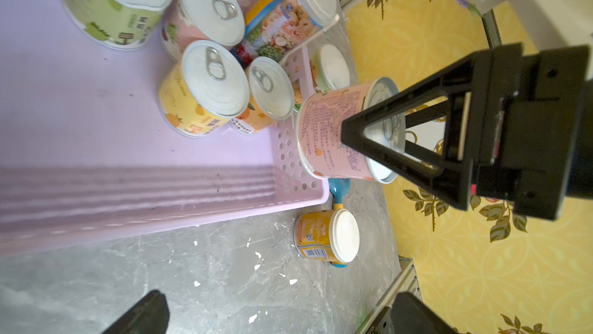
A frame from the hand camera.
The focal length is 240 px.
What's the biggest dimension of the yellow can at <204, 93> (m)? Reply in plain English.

Around 0.09m, longest side.

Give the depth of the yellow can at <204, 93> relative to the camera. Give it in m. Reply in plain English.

Somewhere near 0.22m.

